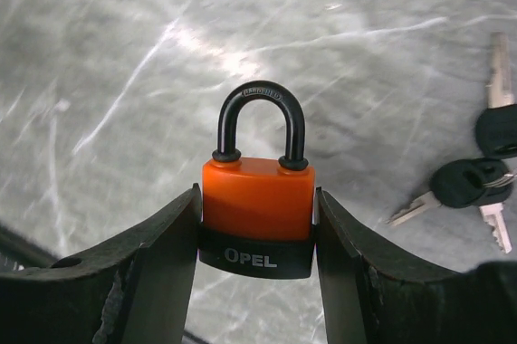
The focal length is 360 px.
(1) How broad is the padlock in cm? Leave out the unit.
Solution: 4.0
(2) Report the longest visible dimension of the padlock. Measure in cm. Leave out the unit.
Solution: 7.1
(3) What's the depth to the key near 503,127 in cm? Leave out the unit.
Solution: 14.9
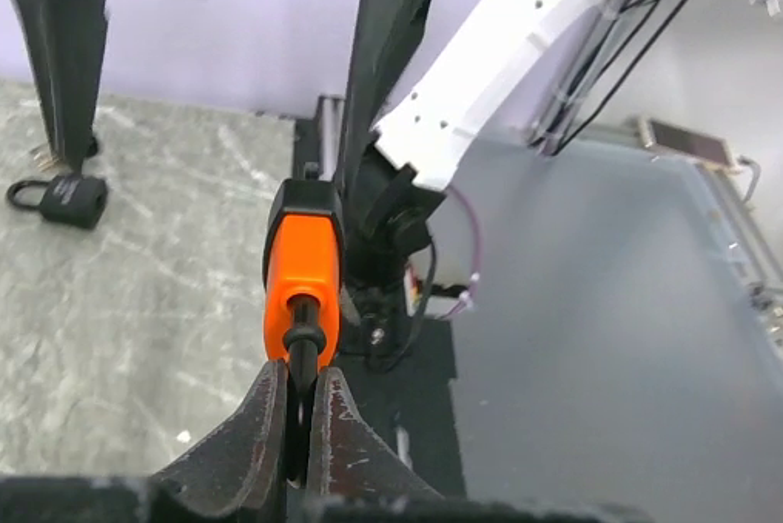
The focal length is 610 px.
(4) Report the longest visible dimension of the black padlock. Measure in cm. Leave out the unit.
Solution: 9.6
(5) What's the depth to the black padlock in cm? Leave out the unit.
Solution: 56.5
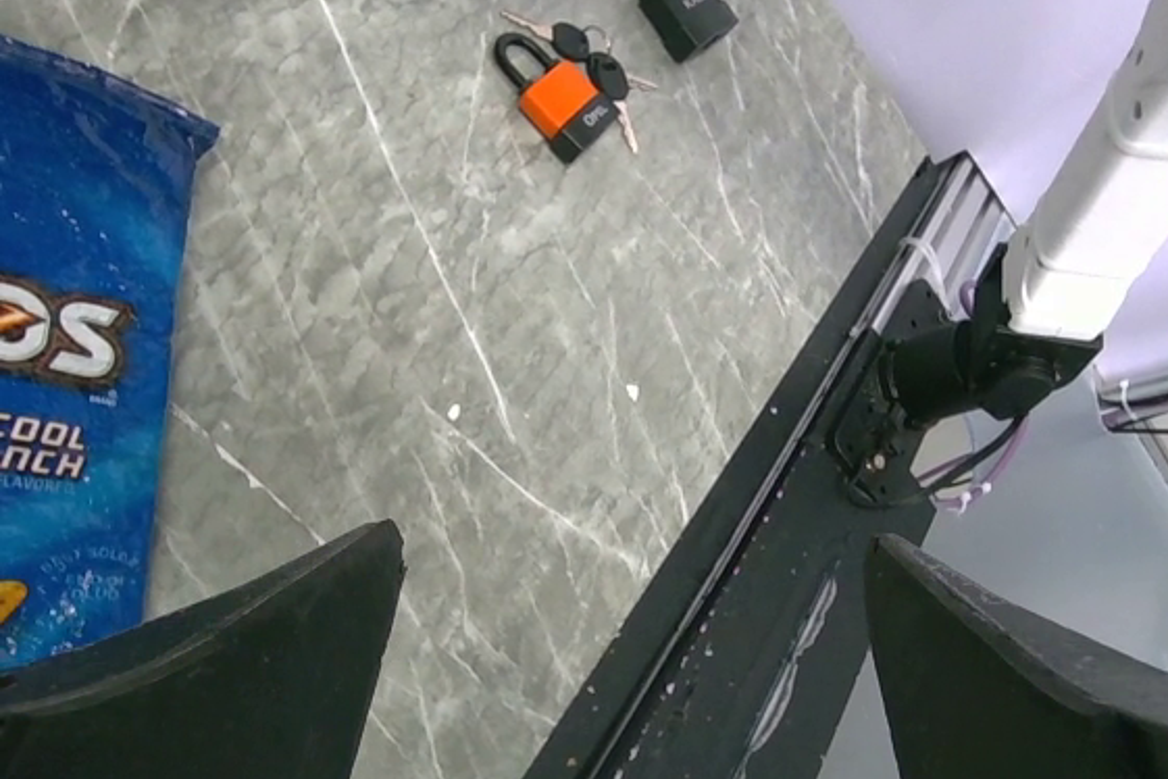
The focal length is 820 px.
(6) What's the depth to the key near 567,38 in cm? Leave out the unit.
Solution: 46.6
